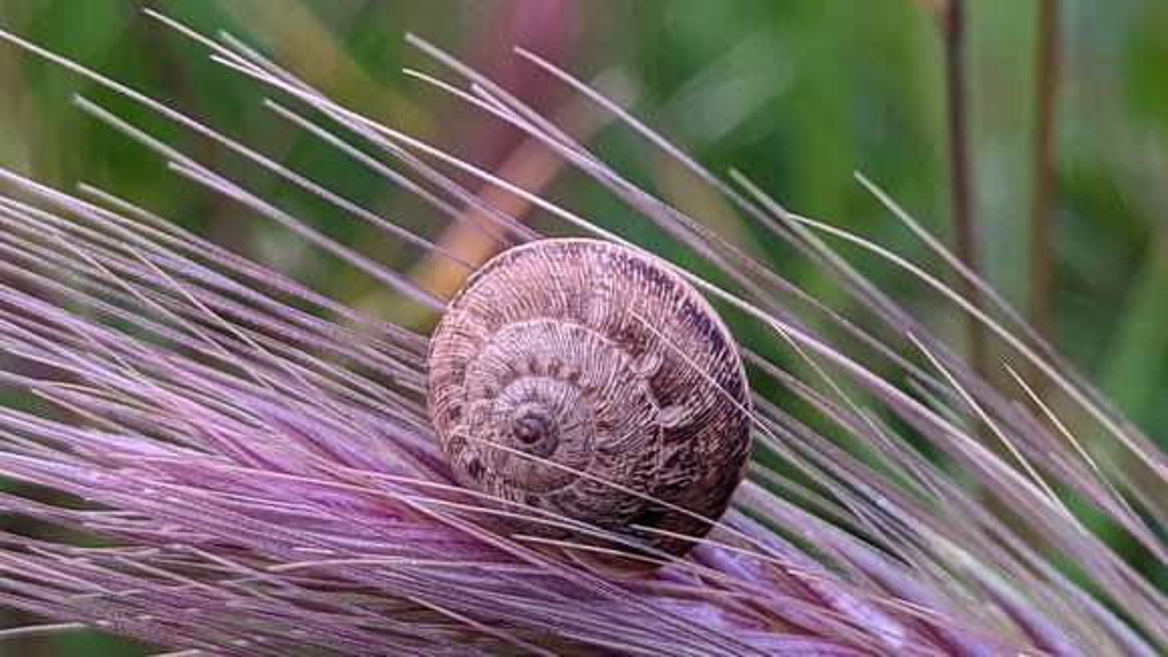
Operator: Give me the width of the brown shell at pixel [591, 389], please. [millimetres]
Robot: 14
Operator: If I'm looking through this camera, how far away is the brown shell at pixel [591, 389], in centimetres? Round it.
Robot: 12
